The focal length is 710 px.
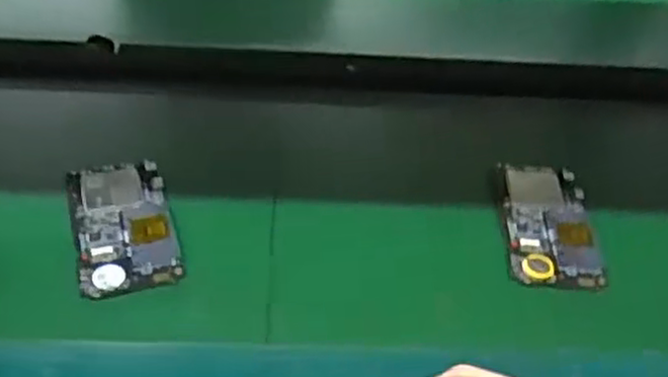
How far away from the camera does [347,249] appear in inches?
19.95

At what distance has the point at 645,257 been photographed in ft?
1.69

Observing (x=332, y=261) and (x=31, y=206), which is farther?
(x=31, y=206)

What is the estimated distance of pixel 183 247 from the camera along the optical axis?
489 mm

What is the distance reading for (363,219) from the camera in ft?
1.76

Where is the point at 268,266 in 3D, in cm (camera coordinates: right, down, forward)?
(-4.4, 5.2, 48.3)

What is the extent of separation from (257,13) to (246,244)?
0.66m

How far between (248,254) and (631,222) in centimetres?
27.8

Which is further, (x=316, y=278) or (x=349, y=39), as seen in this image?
(x=349, y=39)

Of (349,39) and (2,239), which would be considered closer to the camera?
(2,239)

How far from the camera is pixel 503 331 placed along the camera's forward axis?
19.20 inches

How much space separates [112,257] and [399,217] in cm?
21.2

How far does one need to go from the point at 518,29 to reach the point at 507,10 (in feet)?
0.11

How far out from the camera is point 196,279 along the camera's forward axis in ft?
1.55

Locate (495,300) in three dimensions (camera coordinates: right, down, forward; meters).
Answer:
(0.113, 0.078, 0.501)

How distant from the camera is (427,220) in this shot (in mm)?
550

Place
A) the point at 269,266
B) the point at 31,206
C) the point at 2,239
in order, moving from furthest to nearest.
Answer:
the point at 31,206 > the point at 2,239 > the point at 269,266

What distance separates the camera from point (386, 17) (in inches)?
41.67

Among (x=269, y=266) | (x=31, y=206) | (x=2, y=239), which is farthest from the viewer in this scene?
(x=31, y=206)

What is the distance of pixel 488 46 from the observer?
40.91 inches

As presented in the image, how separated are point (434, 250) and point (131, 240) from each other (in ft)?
0.70

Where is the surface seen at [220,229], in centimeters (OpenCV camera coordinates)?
(-8.0, 2.9, 50.3)

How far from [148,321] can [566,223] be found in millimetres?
302
